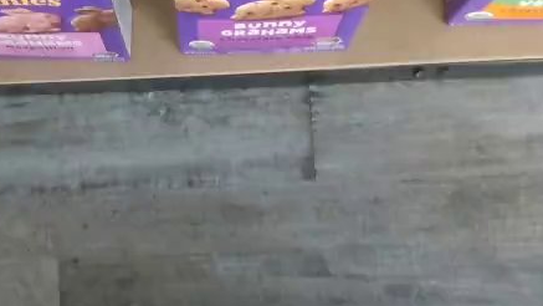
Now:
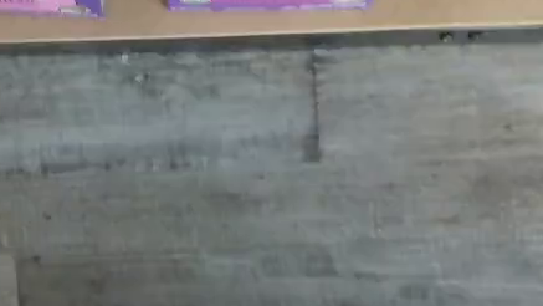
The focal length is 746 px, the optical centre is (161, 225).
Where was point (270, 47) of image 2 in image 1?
[272, 85]
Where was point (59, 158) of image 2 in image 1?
[95, 178]
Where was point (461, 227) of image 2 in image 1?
[439, 235]
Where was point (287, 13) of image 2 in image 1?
[280, 54]
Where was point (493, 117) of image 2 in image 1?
[467, 141]
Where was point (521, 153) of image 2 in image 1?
[492, 171]
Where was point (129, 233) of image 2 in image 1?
[153, 239]
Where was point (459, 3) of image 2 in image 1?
[424, 43]
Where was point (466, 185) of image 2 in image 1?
[443, 199]
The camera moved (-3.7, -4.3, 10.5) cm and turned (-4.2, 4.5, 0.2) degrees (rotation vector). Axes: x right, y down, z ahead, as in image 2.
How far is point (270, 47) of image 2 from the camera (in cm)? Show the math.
Same point in image 1: (272, 85)
Lens distortion: small
With the camera's turn undone = (272, 85) rotated by (4.2, -4.5, -0.2) degrees = (213, 29)
Disparity in x = 213 - 270 = -57 px
Pixels from centre = 213 - 161 = 52 px
Depth = (focal length * move right - pixels from centre * move ahead) / disparity = (746 * (-3.7) - 52 * 10.5) / (-57) = (-2760.2 - 546) / (-57) = -3306.2 / (-57) = 58.0 cm
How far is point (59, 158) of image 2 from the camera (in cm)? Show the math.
Same point in image 1: (95, 178)
Lens distortion: small
With the camera's turn undone = (95, 178) rotated by (4.2, -4.5, -0.2) degrees = (34, 122)
Disparity in y = 122 - 158 = -36 px
Pixels from centre = 122 - 225 = -103 px
Depth = (focal length * move down - pixels from centre * move ahead) / disparity = (746 * (-4.3) - (-103) * 10.5) / (-36) = (-3207.8 - (-1081.5)) / (-36) = -2126.3 / (-36) = 59.1 cm
